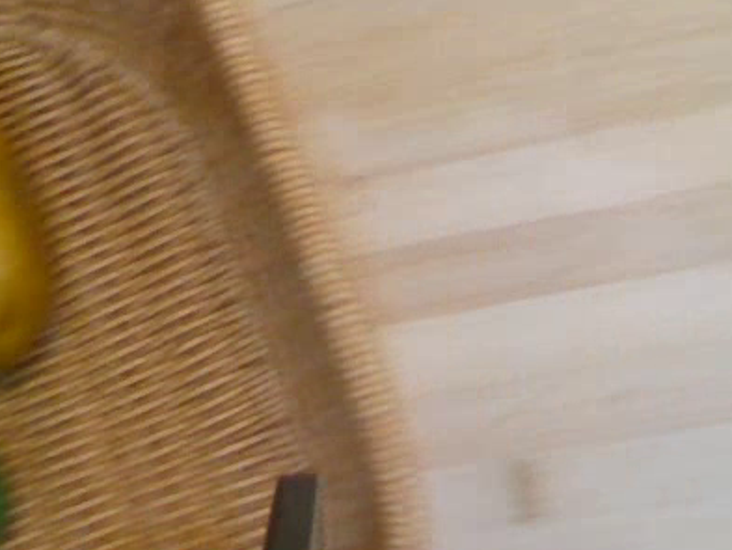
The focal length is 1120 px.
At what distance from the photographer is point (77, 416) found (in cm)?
37.4

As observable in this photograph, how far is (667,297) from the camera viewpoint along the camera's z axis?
346mm

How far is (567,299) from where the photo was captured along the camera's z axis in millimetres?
352

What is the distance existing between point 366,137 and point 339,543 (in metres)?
0.130

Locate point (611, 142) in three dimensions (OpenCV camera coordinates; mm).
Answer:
(76, -41, 353)

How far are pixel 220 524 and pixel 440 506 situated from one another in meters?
0.071

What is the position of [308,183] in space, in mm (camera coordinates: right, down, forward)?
(-15, -24, 298)

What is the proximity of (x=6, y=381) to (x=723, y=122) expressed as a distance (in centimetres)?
24.6

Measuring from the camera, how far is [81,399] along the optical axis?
374 mm

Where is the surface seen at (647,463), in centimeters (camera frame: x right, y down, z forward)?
(8.6, 5.8, 34.4)

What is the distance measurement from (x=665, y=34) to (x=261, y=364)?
163 mm

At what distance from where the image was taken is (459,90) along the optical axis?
363 millimetres

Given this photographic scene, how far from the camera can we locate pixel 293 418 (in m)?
0.357

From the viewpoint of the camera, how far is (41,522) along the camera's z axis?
0.375 meters

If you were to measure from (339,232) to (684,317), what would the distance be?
0.366ft

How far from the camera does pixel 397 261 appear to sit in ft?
1.193

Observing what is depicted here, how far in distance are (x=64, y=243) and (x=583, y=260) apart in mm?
170

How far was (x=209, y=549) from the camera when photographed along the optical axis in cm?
36.3
